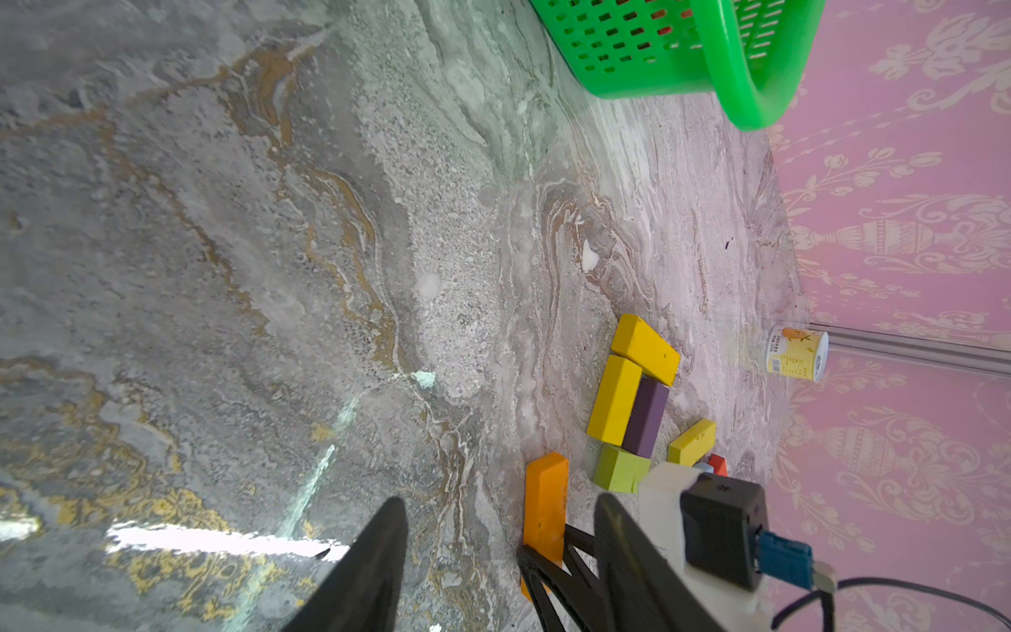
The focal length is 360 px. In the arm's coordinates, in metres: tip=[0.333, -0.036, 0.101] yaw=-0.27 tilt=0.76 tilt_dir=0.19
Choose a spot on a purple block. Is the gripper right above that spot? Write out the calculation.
Purple block: at (645, 418)
Where the gripper would land: (375, 405)
Offset right in the picture ≈ 0.225 m
Offset up in the picture ≈ -0.070 m
Picture right, in the arm's axes = (cos(yaw), sin(yaw)) = (cos(-0.27), sin(-0.27)) = (0.964, -0.267)
Picture up, in the arm's axes = (-sin(yaw), cos(yaw)) = (0.267, 0.964)
Move = offset right * picture right + offset up * picture up = 0.225 * (0.964, -0.267) + (-0.070) * (0.267, 0.964) = (0.198, -0.128) m
Target = tip + move = (0.333, -0.036) + (0.198, -0.128) = (0.531, -0.164) m
Distance to move = sqrt(0.198^2 + (-0.128)^2) = 0.236 m
Lined up (within 0.02 m)? 0.236 >= 0.02, so no
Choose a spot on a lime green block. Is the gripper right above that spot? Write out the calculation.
Lime green block: at (620, 468)
Where the gripper would land: (375, 405)
Offset right in the picture ≈ 0.186 m
Offset up in the picture ≈ -0.097 m
Picture right, in the arm's axes = (cos(yaw), sin(yaw)) = (cos(-0.27), sin(-0.27)) = (0.964, -0.267)
Picture up, in the arm's axes = (-sin(yaw), cos(yaw)) = (0.267, 0.964)
Move = offset right * picture right + offset up * picture up = 0.186 * (0.964, -0.267) + (-0.097) * (0.267, 0.964) = (0.153, -0.143) m
Target = tip + move = (0.333, -0.036) + (0.153, -0.143) = (0.486, -0.179) m
Distance to move = sqrt(0.153^2 + (-0.143)^2) = 0.209 m
Lined up (within 0.02 m)? 0.209 >= 0.02, so no
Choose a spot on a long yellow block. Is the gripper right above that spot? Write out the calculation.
Long yellow block: at (616, 399)
Where the gripper would land: (375, 405)
Offset right in the picture ≈ 0.174 m
Offset up in the picture ≈ -0.039 m
Picture right, in the arm's axes = (cos(yaw), sin(yaw)) = (cos(-0.27), sin(-0.27)) = (0.964, -0.267)
Picture up, in the arm's axes = (-sin(yaw), cos(yaw)) = (0.267, 0.964)
Move = offset right * picture right + offset up * picture up = 0.174 * (0.964, -0.267) + (-0.039) * (0.267, 0.964) = (0.157, -0.084) m
Target = tip + move = (0.333, -0.036) + (0.157, -0.084) = (0.490, -0.120) m
Distance to move = sqrt(0.157^2 + (-0.084)^2) = 0.178 m
Lined up (within 0.02 m)? 0.178 >= 0.02, so no
